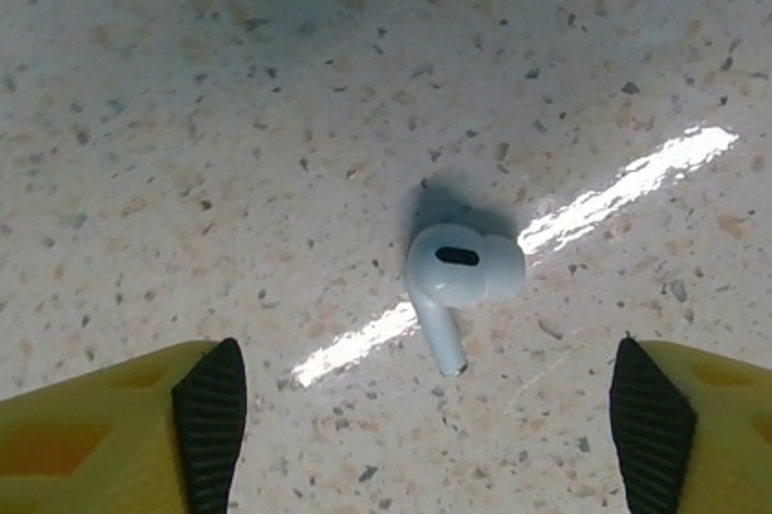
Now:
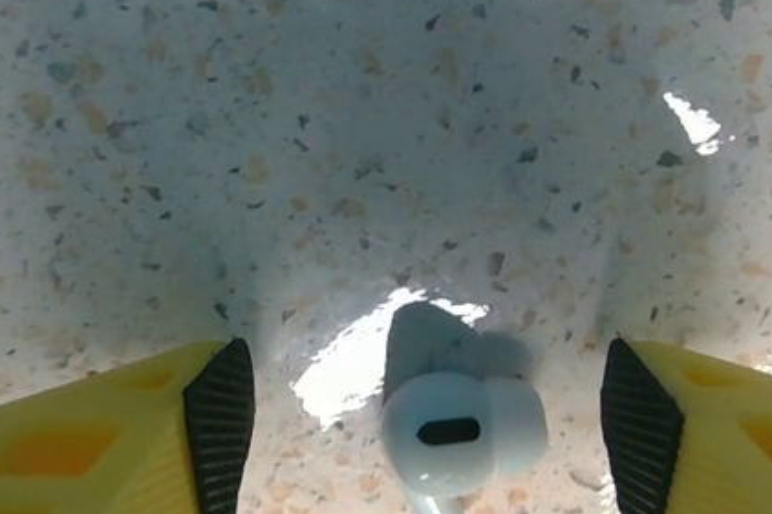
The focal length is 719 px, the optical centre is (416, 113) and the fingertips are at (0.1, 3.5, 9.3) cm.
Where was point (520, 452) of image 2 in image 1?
[504, 284]
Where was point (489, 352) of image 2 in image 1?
[490, 216]
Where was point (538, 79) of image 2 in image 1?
[545, 20]
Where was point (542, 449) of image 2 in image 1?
[520, 289]
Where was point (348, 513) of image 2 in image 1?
[372, 332]
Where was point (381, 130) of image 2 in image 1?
[434, 44]
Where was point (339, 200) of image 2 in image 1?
[398, 91]
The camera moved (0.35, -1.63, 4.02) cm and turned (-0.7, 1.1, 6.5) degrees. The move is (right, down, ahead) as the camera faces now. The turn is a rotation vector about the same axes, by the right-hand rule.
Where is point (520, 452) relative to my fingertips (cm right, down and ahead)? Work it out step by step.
Same point in image 1: (504, 284)
Lens distortion: small
Corrected for the turn = (504, 284) rotated by (0.7, -1.1, -6.5) degrees = (508, 264)
Disparity in y = 264 - 452 = -188 px
Pixels from centre = 264 - 113 = 151 px
Depth = (focal length · move down - pixels from centre · move ahead) / disparity = (719 · (-1.63) - 151 · 4.02) / (-188) = (-1171.97 - 607.02) / (-188) = -1778.99 / (-188) = 9.5 cm
Right of the camera = (x - centre x) · depth / focal length = (520 - 416) · 9.5 / 719 = 1.4 cm
Down from the camera = (y - centre y) · depth / focal length = (452 - 113) · 9.5 / 719 = 4.5 cm
From the fingertips = (right, down, depth) - fingertips = (1.4, 4.5, 9.5) - (0.1, 3.5, 9.3) = (1.3, 1.0, 0.2) cm
Between the fingers? maybe
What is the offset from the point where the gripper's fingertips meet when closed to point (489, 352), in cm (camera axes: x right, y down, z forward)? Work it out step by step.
Same point in image 1: (490, 216)
Lens distortion: small
Corrected for the turn = (490, 216) rotated by (0.7, -1.1, -6.5) degrees = (487, 199)
Disparity in y = 199 - 352 = -153 px
Pixels from centre = 199 - 113 = 86 px
Depth = (focal length · move down - pixels from centre · move ahead) / disparity = (719 · (-1.63) - 86 · 4.02) / (-153) = (-1171.97 - 345.72) / (-153) = -1517.69 / (-153) = 9.9 cm
Right of the camera = (x - centre x) · depth / focal length = (489 - 416) · 9.9 / 719 = 1.0 cm
Down from the camera = (y - centre y) · depth / focal length = (352 - 113) · 9.9 / 719 = 3.3 cm
From the fingertips = (right, down, depth) - fingertips = (1.0, 3.3, 9.9) - (0.1, 3.5, 9.3) = (0.9, -0.2, 0.6) cm
Between the fingers? maybe
